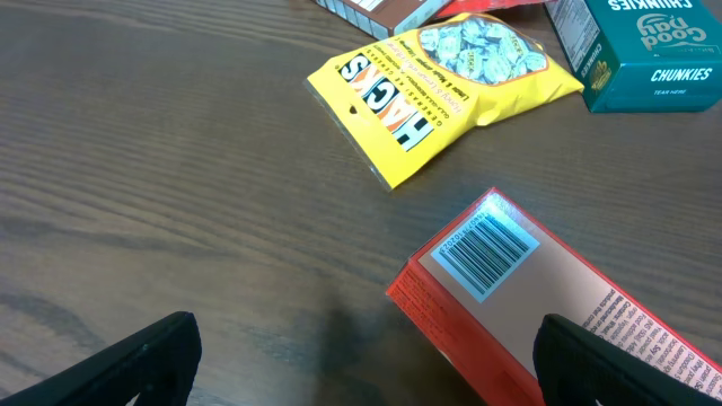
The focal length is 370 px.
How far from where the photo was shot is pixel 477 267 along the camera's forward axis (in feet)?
0.510

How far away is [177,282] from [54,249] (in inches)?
3.14

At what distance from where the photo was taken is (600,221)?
21.2 cm

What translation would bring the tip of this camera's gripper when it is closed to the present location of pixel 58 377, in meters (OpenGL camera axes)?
(-0.051, 0.004, 0.033)

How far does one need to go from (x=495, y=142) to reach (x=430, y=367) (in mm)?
149

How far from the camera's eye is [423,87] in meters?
0.235

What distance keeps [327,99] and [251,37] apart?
0.390 ft

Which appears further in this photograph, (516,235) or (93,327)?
(93,327)

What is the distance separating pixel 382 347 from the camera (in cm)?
17.9

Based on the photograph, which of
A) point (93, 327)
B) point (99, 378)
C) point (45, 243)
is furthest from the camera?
point (45, 243)

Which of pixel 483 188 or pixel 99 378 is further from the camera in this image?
pixel 483 188

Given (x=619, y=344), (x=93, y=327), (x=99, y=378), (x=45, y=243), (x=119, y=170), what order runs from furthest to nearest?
1. (x=119, y=170)
2. (x=45, y=243)
3. (x=93, y=327)
4. (x=619, y=344)
5. (x=99, y=378)

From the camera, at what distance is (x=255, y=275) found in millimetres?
199

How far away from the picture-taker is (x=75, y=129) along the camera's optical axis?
25.7 centimetres

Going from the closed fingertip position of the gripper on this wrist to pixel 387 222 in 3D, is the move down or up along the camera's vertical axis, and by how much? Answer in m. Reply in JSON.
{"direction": "up", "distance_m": 0.022}

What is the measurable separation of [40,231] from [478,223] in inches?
9.83

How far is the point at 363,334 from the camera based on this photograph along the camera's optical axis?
18.2 centimetres

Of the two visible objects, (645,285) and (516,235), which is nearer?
(516,235)

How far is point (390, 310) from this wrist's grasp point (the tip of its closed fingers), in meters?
0.096

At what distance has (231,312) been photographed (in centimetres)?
18.9

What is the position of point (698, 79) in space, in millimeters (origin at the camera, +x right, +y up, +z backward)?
(211, 78, -229)

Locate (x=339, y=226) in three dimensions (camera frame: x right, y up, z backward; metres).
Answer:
(-0.015, -0.013, -0.214)

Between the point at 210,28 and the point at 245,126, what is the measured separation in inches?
4.95

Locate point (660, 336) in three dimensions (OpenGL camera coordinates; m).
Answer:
(0.114, -0.051, -0.140)

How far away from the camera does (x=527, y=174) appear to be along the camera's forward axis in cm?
23.1

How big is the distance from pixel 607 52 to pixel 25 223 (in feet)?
1.241

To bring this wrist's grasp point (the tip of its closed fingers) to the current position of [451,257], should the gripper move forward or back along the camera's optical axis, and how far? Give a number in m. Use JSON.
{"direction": "forward", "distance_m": 0.063}
